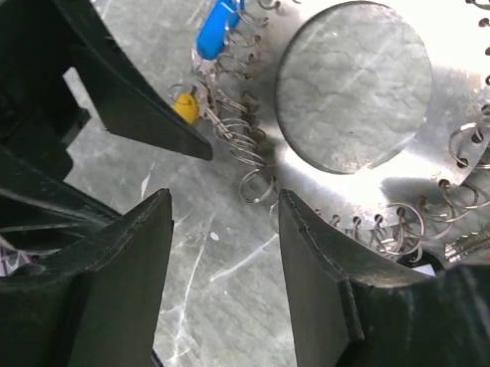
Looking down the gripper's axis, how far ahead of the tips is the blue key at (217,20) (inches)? That'd be 5.7 inches.
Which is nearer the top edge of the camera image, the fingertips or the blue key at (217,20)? The blue key at (217,20) is nearer the top of the camera image than the fingertips.
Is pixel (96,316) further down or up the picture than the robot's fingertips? Pixel (96,316) is further down in the picture.
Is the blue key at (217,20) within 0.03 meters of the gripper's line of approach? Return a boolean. True
